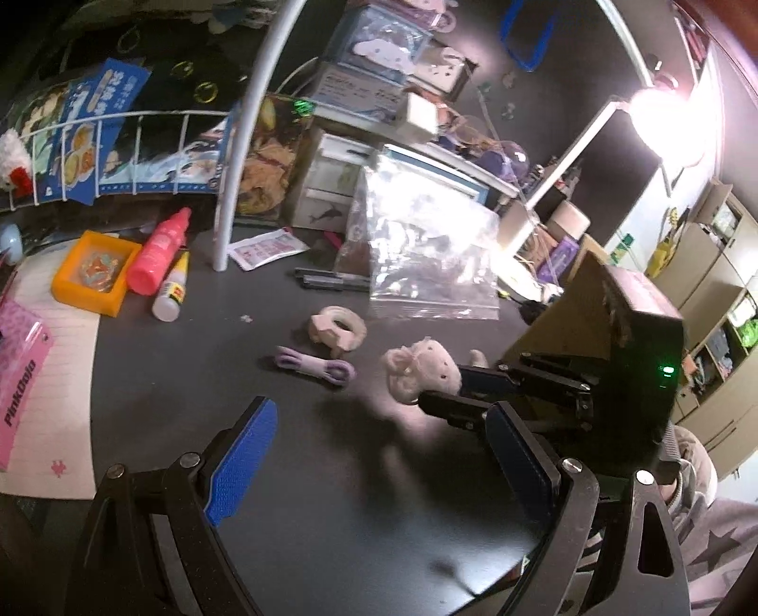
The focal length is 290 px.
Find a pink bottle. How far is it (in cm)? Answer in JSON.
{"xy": [146, 275], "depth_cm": 17.1}
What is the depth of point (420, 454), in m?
0.203
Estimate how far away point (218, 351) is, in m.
0.190
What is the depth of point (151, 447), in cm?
12.3
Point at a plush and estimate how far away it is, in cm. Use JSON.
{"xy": [425, 366], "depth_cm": 19.3}
